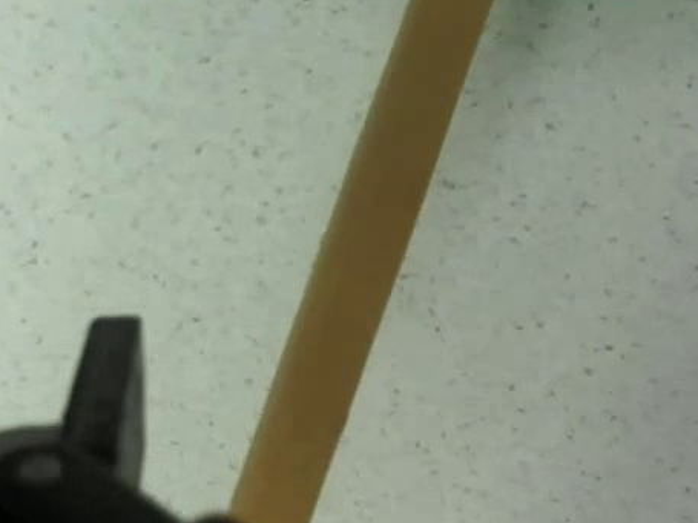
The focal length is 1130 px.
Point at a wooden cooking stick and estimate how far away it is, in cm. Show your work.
Pixel: (359, 258)
Opposite edges: (381, 79), (454, 105)
Apparent size = √((454 − 381)² + (105 − 79)²) = 77 px
Real size ≈ 1.5 cm
Depth = focal length × real size ÷ apparent size = 1130 × 1.5 ÷ 77 = 22.0 cm
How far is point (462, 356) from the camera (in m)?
0.351
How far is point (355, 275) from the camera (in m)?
0.214
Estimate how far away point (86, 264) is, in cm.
33.9
